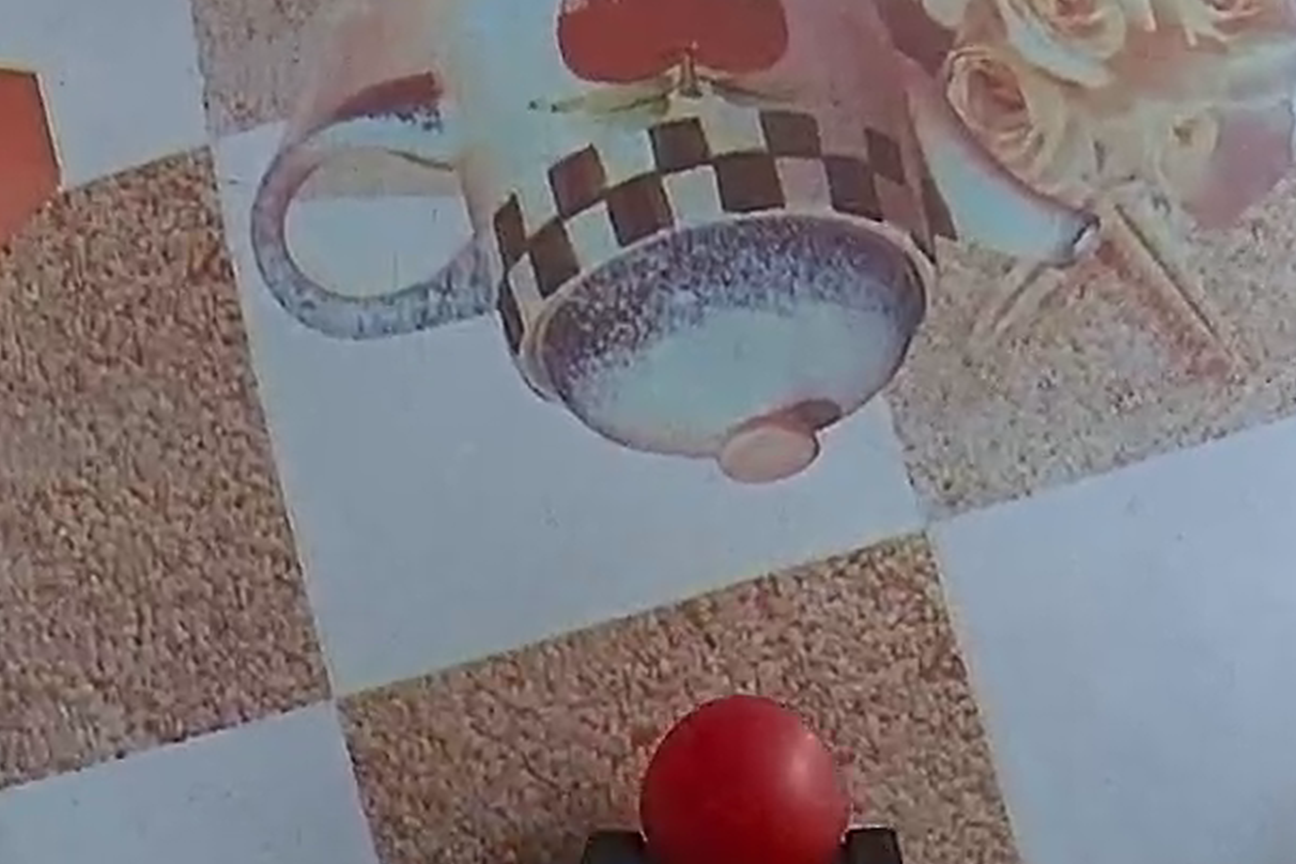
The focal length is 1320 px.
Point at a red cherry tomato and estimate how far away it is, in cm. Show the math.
Location: (745, 805)
Endpoints: (641, 782), (839, 848)
Apparent size = √((839 − 641)² + (848 − 782)²) = 209 px
True size ≈ 1.9 cm
Distance from the camera = focal length × true size / apparent size = 1320 × 1.9 / 209 = 12.0 cm
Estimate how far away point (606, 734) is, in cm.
13.6
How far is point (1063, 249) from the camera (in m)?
0.15
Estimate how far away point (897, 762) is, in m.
0.14
